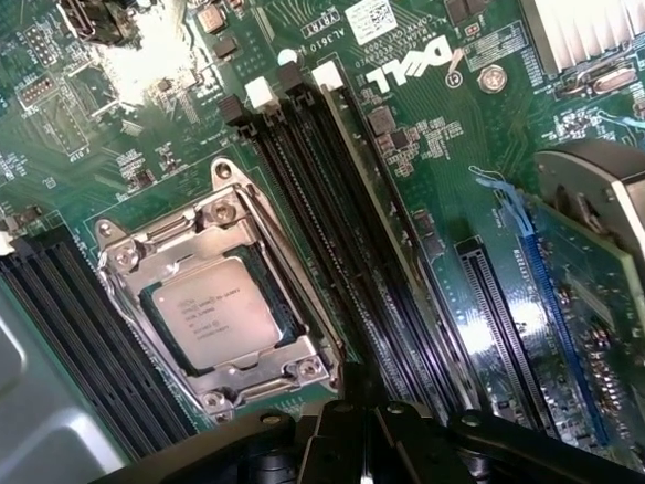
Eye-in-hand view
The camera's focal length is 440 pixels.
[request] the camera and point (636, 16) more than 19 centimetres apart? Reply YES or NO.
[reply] NO.
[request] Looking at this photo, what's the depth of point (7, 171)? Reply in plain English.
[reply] Somewhere near 17.1 centimetres.
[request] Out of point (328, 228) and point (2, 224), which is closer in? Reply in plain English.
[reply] Point (328, 228) is nearer.
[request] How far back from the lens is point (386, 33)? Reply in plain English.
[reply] The depth is 13.5 centimetres.
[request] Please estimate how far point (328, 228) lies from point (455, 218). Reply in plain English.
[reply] Somewhere around 4.4 centimetres.
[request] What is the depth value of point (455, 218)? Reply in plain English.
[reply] Its depth is about 15.0 centimetres.
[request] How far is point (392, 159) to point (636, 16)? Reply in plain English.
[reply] I'd say 7.6 centimetres.
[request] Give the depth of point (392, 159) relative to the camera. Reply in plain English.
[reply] Point (392, 159) sits about 14.7 centimetres away.
